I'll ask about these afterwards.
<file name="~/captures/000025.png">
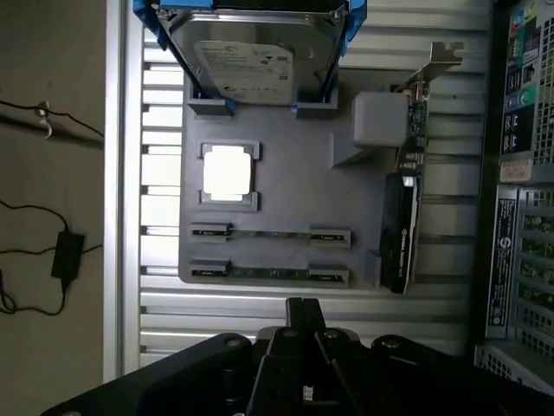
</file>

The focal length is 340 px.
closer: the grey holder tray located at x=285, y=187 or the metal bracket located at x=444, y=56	The metal bracket.
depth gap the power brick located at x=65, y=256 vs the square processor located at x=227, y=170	0.883 metres.
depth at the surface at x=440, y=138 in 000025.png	0.326 metres.
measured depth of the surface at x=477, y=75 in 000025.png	0.322 metres.
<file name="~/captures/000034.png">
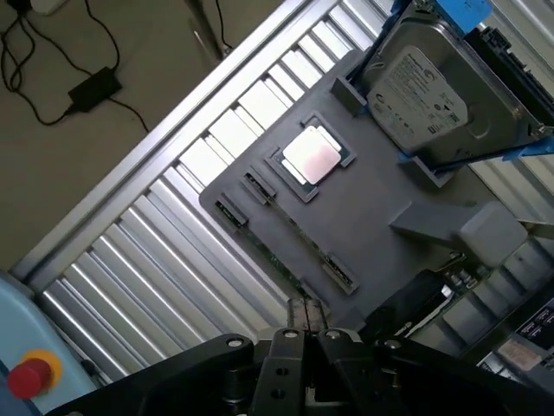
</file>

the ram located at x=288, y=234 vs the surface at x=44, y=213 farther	The surface at x=44, y=213.
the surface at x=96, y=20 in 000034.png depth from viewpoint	1.167 metres.
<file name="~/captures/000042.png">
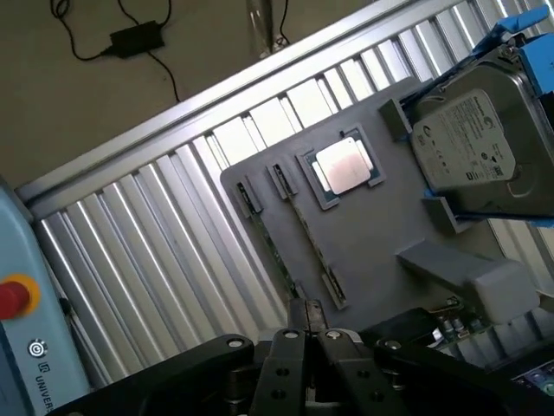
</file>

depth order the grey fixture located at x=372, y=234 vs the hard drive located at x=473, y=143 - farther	The grey fixture.
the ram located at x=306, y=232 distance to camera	0.321 metres.
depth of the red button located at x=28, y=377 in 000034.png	0.275 metres.
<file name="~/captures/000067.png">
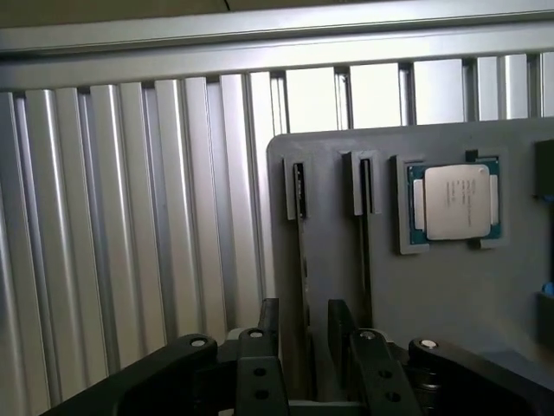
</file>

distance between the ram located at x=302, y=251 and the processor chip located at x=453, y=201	0.091 metres.
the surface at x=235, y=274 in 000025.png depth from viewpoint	0.325 metres.
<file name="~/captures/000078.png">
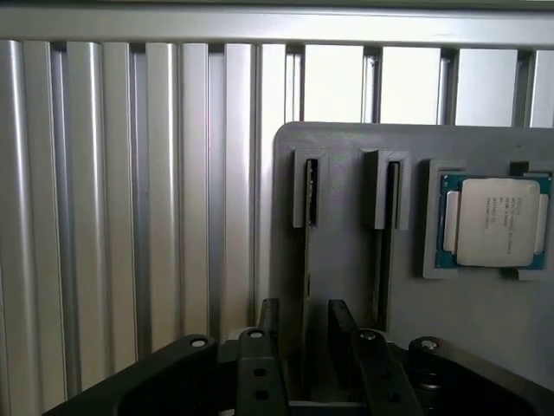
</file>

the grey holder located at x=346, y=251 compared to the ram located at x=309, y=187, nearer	The ram.
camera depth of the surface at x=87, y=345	0.185 metres.
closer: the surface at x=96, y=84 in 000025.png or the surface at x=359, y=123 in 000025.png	The surface at x=359, y=123 in 000025.png.
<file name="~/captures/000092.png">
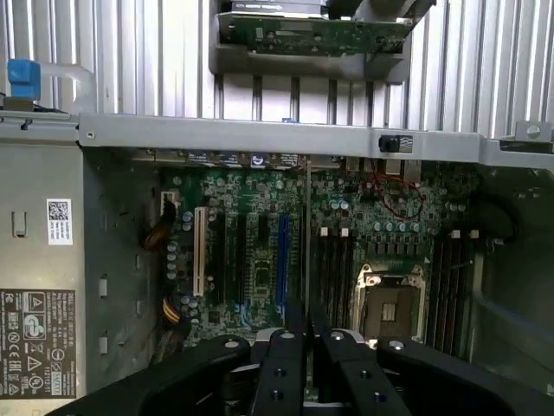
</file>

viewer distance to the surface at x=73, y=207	0.186 metres.
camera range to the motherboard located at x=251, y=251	0.344 metres.
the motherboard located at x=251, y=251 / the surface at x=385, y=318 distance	0.159 metres.
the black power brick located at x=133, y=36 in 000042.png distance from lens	1.149 metres.
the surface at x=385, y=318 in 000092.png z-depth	0.359 metres.
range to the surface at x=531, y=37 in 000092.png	0.367 metres.
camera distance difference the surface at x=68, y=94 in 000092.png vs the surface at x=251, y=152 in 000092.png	0.144 metres.
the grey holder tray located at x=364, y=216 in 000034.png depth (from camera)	0.320 metres.
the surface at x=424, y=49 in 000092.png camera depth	0.360 metres.
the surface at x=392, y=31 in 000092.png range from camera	0.280 metres.
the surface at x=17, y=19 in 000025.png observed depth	1.183 metres.
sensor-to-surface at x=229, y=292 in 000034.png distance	0.332 metres.
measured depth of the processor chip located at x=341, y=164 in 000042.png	0.304 metres.
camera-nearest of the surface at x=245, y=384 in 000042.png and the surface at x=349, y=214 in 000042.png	The surface at x=245, y=384 in 000042.png.
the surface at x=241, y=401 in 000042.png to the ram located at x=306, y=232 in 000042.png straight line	0.228 metres.
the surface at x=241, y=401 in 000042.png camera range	0.099 metres.
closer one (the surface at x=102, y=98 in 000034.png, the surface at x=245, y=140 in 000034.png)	The surface at x=245, y=140 in 000034.png.
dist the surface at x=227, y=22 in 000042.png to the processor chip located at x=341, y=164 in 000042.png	1.063 metres.
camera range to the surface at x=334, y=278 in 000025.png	0.309 metres.
